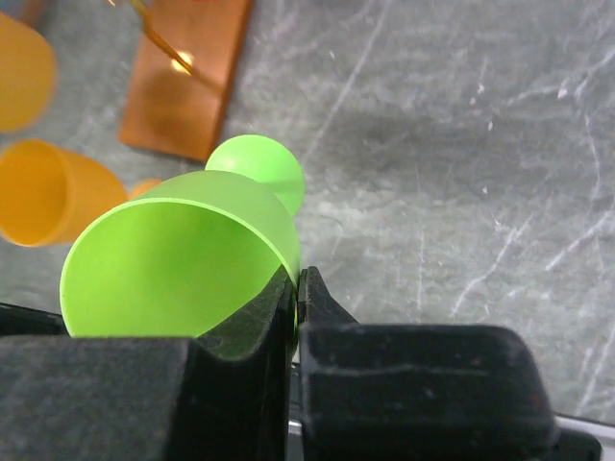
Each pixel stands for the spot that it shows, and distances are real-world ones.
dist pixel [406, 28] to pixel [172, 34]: 26.8cm.
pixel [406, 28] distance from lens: 40.8cm.
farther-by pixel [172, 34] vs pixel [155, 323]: 27.9cm.
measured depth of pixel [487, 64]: 39.1cm.
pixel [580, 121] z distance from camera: 37.3cm.
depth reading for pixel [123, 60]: 47.0cm.
